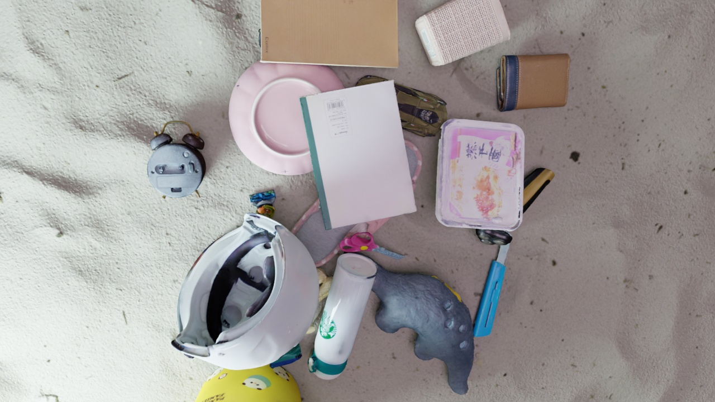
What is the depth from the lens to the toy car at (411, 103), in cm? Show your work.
Edge pixels: (355, 85), (447, 115)
True size across the view ≈ 15.5 cm
Size in pixels = √((447 − 355)² + (115 − 85)²) = 97 px
Focal length ≈ 510 px
Depth = focal length × true size ÷ size in pixels = 510 × 15.5 ÷ 97 = 81.5 cm
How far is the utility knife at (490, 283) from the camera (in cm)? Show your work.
Edge pixels: (490, 229), (487, 335)
True size across the view ≈ 19.0 cm
Size in pixels = √((490 − 487)² + (335 − 229)²) = 106 px
Depth = focal length × true size ÷ size in pixels = 510 × 19.0 ÷ 106 = 91.4 cm
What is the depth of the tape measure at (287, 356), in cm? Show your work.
Edge pixels: (270, 366), (300, 345)
True size across the view ≈ 6.3 cm
Size in pixels = √((300 − 270)² + (366 − 345)²) = 37 px
Depth = focal length × true size ÷ size in pixels = 510 × 6.3 ÷ 37 = 86.8 cm
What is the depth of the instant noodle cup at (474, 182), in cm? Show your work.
Edge pixels: (481, 121), (481, 229)
True size across the view ≈ 17.5 cm
Size in pixels = 229 − 121 = 108 px
Depth = focal length × true size ÷ size in pixels = 510 × 17.5 ÷ 108 = 82.6 cm
